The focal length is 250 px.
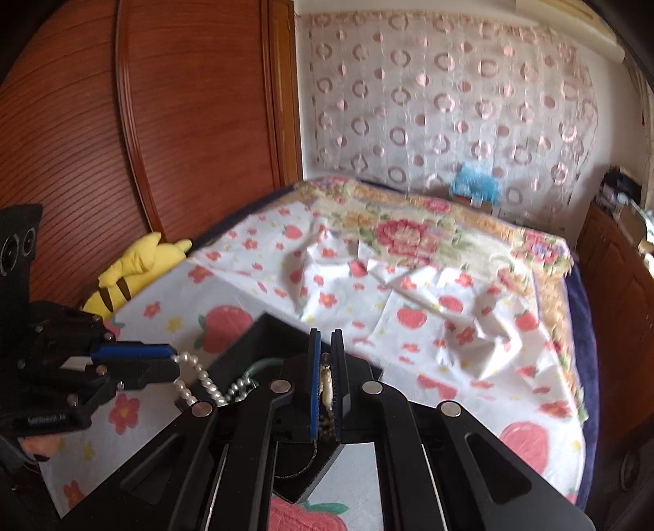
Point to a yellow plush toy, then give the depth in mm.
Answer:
[135,270], 505 mm

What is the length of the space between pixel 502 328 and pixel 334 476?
55.0 centimetres

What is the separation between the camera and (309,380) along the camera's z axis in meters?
0.083

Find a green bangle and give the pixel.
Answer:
[262, 366]

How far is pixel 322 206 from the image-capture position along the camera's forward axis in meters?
1.098

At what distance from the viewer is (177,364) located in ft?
0.405

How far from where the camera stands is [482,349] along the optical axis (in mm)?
459

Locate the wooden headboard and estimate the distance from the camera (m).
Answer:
(164, 123), 0.619 m

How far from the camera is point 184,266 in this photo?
0.404 metres

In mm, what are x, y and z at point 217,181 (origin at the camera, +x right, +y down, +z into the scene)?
(-458, -396, 940)

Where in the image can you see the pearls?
(207, 383)

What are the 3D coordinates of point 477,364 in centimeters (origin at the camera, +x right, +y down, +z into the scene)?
(32.1, 18.9, 44.2)

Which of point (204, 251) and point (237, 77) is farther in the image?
point (237, 77)

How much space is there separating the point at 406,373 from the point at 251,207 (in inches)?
39.77

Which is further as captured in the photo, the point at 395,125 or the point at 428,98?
the point at 395,125

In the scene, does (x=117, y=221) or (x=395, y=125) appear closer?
(x=117, y=221)

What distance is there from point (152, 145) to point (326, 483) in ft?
3.187

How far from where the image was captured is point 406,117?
59.33 inches

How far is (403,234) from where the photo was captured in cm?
96.6

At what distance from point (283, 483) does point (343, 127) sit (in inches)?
84.82

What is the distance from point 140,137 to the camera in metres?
0.567

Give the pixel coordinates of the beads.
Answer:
(326,384)
